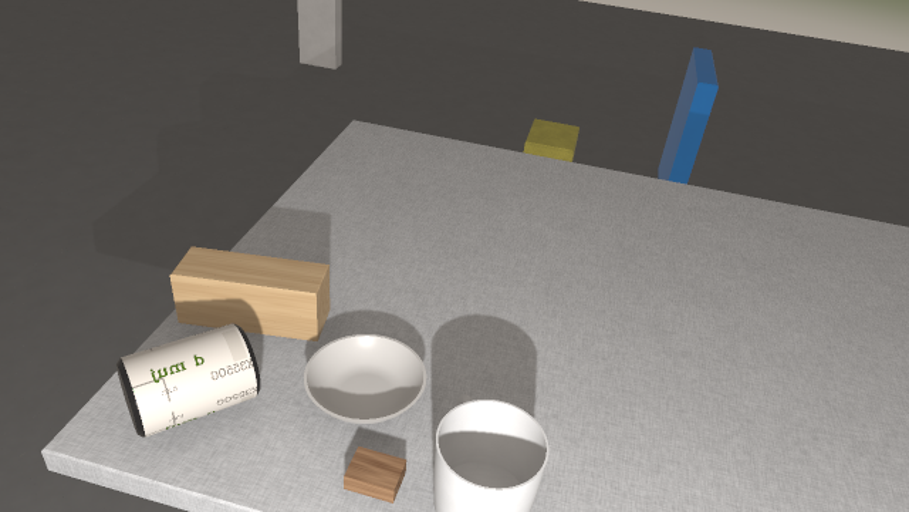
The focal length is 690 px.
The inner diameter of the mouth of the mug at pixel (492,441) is 8.8cm.
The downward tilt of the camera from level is 35°.
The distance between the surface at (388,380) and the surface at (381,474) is 12.6cm.
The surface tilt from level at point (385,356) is 44°.
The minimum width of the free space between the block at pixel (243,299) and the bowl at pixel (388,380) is 3.3cm.
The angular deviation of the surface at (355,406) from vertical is 90°.
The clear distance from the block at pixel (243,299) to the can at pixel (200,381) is 4.8cm.
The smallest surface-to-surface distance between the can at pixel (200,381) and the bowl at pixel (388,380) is 4.0cm.
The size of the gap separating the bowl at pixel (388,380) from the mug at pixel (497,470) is 4.2cm.
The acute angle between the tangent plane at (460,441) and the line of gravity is 3°.
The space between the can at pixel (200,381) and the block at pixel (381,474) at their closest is 11.1cm.
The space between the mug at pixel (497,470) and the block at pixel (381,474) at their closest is 2.9cm.
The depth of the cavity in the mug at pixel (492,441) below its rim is 7.6cm.
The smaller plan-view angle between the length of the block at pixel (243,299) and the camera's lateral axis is 6°.
